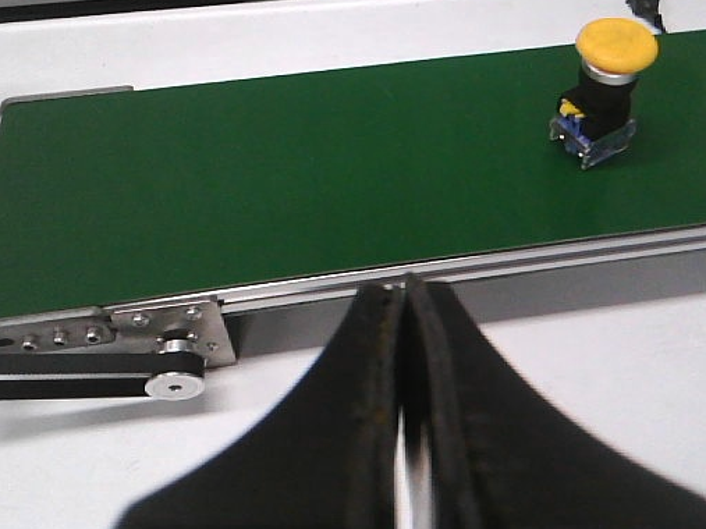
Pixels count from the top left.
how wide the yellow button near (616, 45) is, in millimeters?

37 millimeters

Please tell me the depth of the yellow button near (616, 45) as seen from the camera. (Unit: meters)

0.329 meters

